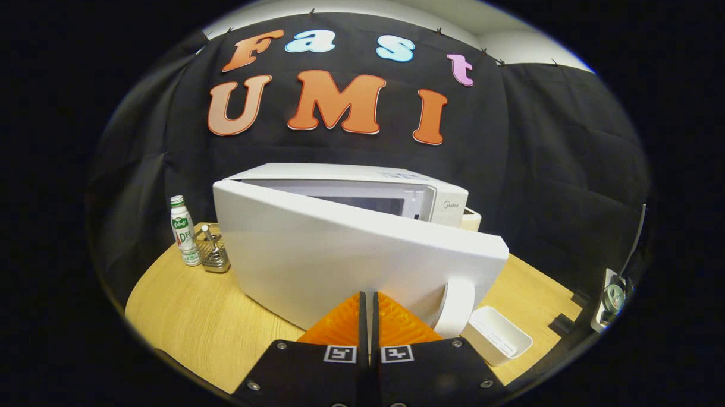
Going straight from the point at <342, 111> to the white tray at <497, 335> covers 85.8 centimeters.
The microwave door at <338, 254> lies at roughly 14.4 centimeters from the camera.
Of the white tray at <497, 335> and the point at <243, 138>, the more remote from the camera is the point at <243, 138>.
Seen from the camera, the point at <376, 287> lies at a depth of 14.1 centimeters.
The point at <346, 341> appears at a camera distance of 7.5 centimeters.
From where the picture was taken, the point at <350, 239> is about 13.6 centimeters away.
